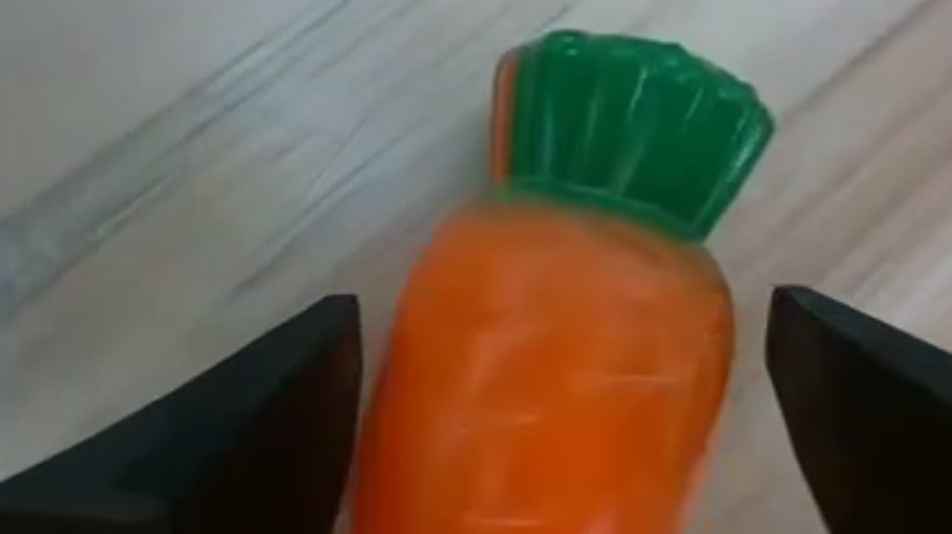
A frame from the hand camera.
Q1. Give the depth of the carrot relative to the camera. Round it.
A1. Roughly 0.08 meters.

